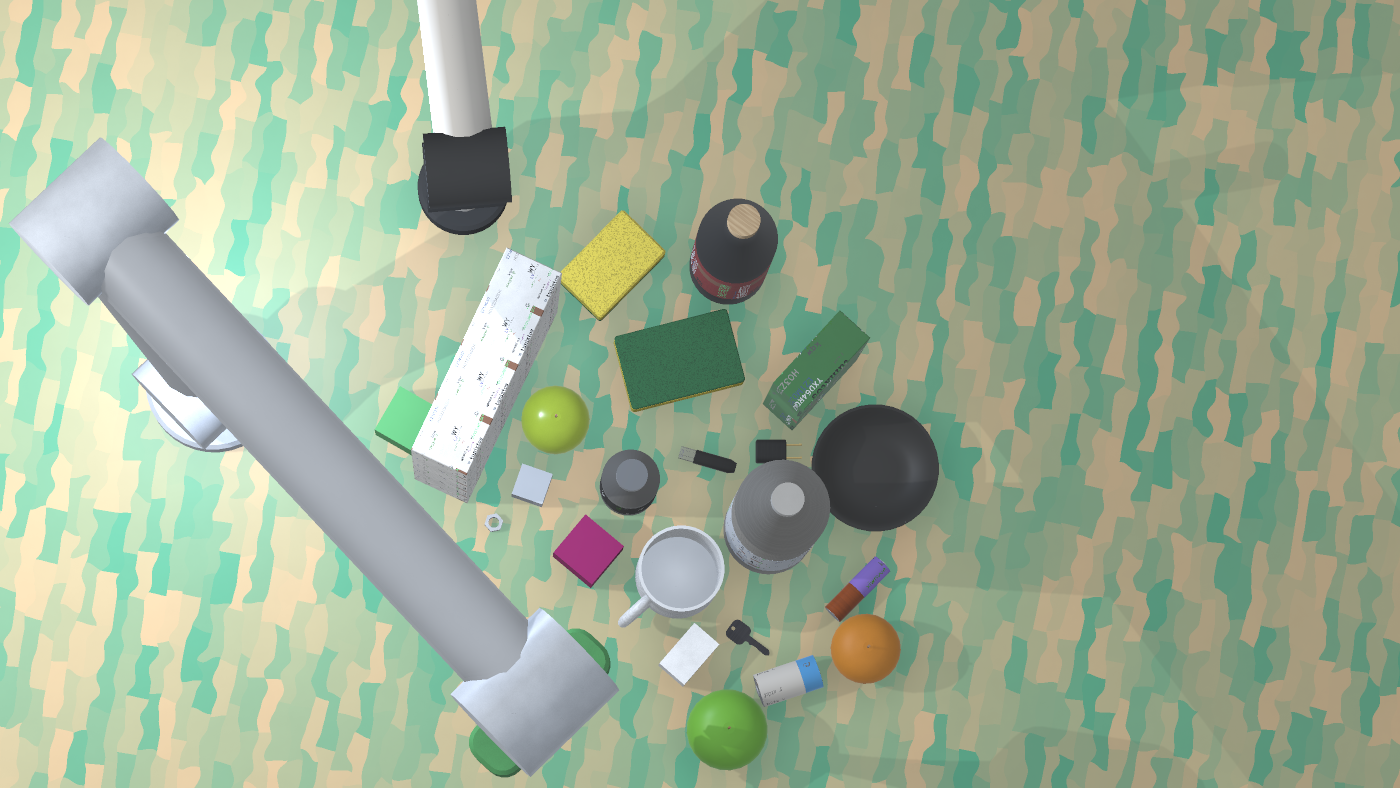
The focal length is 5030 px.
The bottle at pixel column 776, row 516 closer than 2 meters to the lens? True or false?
false
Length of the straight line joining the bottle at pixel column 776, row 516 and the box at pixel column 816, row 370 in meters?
about 0.19 meters
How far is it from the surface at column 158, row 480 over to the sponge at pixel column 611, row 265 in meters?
about 0.49 meters
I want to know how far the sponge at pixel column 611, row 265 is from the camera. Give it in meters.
about 4.88 meters
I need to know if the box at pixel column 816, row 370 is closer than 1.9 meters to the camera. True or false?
false
